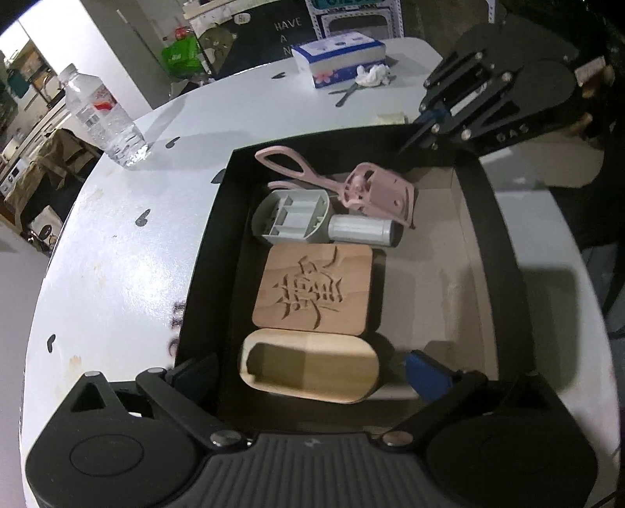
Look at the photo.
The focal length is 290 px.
What's the camera depth reading for the surface at 90,276? A rough figure will do. Don't use digits. -> Twenty-nine centimetres.
Is the carved wooden square located at 313,289 set back farther from the camera than the surface at 247,223? -> Nope.
How far back from the lens is the pink eyelash curler located at 367,188? A rough figure will do. Don't use digits. -> Twenty centimetres.
Please verify whether the lens is less than 4.3 centimetres from the surface at 441,386. -> Nope.
Where along the depth axis is the white cylinder located at 361,231, counting from the camera? A rough figure will do. Don't use digits. -> Twenty centimetres.
At what distance from the camera does the grey divided tray located at 293,219 appear? A rough figure will do. Don't use digits. -> Twenty-one centimetres.
Please report the distance between the lens and the tissue box located at 340,57. A rough figure will do. Don't use digits. -> Thirty centimetres.
What's the depth of the wooden oval tray located at 309,369 in this frame? A rough figure will do. Don't use digits. -> Sixteen centimetres.
